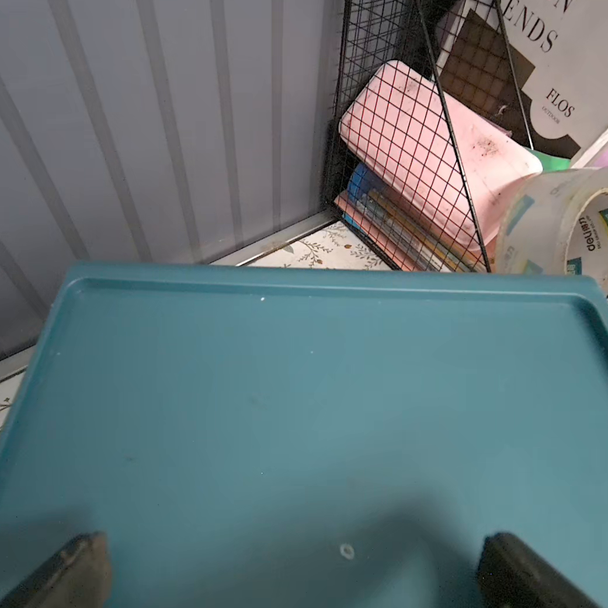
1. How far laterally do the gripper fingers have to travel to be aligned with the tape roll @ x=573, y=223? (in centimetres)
right: 21.2 centimetres
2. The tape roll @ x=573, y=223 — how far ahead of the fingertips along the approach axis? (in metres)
0.230 metres
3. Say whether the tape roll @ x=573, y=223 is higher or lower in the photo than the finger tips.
higher
